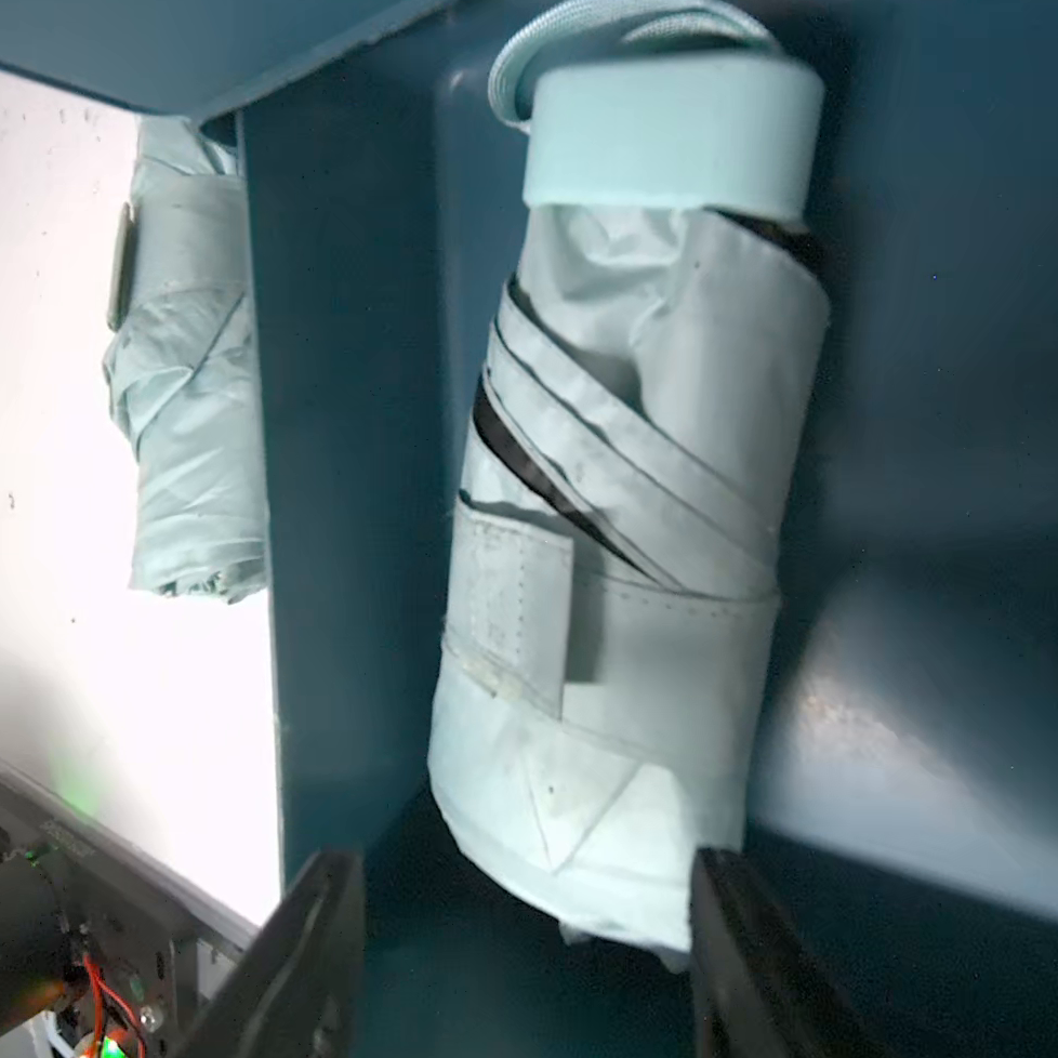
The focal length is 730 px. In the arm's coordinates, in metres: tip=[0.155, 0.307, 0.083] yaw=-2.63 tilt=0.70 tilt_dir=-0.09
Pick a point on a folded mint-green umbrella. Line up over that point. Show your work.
Folded mint-green umbrella: pixel (633, 504)
Where the gripper would land: (649, 764)
Offset right in the image ≈ -0.003 m
Offset up in the image ≈ 0.043 m
Image right, in the arm's axes = (cos(yaw), sin(yaw)) = (cos(-2.63), sin(-2.63)) = (-0.872, -0.490)
Image up, in the arm's axes = (-sin(yaw), cos(yaw)) = (0.490, -0.872)
Move = offset right * image right + offset up * image up = -0.003 * (-0.872, -0.490) + 0.043 * (0.490, -0.872) = (0.024, -0.036) m
New position = tip + move = (0.155, 0.307) + (0.024, -0.036) = (0.179, 0.271) m
Distance to move = sqrt(0.024^2 + (-0.036)^2) = 0.043 m
Lined up already (within 0.02 m)? 0.043 >= 0.02, so no
